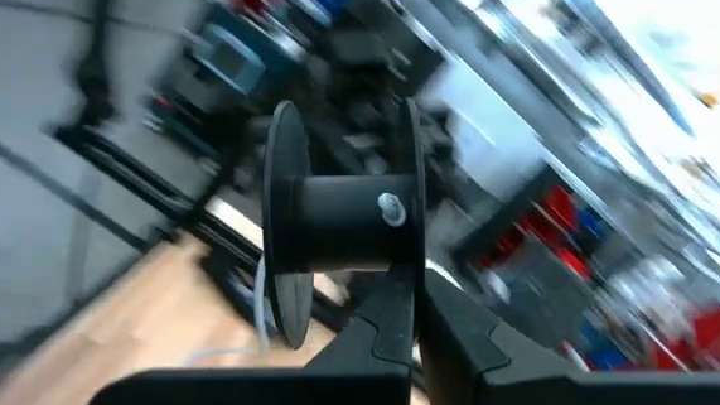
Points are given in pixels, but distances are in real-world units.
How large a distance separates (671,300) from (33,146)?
13.430 feet

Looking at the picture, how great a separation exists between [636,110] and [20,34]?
16.837 ft

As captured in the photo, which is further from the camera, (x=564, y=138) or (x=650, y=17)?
(x=564, y=138)

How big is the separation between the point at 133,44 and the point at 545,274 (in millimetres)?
3529

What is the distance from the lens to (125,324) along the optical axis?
54.4 centimetres

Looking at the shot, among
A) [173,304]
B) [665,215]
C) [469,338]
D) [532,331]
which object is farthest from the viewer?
[665,215]

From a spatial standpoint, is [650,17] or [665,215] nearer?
[650,17]

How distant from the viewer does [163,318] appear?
590 mm

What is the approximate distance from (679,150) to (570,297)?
2847mm

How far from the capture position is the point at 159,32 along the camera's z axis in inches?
159.05

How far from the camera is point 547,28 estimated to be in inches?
167.79

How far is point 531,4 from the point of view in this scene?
4.250 m

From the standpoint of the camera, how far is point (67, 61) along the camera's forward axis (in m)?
2.530

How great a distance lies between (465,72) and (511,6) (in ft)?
2.604

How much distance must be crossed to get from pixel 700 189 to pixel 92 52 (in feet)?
17.124

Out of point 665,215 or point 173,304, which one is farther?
point 665,215

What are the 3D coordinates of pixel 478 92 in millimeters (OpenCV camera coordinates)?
(1376, -1267, 4700)

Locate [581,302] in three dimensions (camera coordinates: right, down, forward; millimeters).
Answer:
(1357, 608, 2416)

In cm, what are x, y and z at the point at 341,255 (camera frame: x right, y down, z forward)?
(-0.5, 1.5, 11.7)

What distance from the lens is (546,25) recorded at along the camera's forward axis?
4258mm

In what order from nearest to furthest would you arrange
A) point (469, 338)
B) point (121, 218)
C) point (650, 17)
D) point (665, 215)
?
1. point (469, 338)
2. point (121, 218)
3. point (650, 17)
4. point (665, 215)

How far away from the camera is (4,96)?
6.311 feet

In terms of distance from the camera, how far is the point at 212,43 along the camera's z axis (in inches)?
93.07
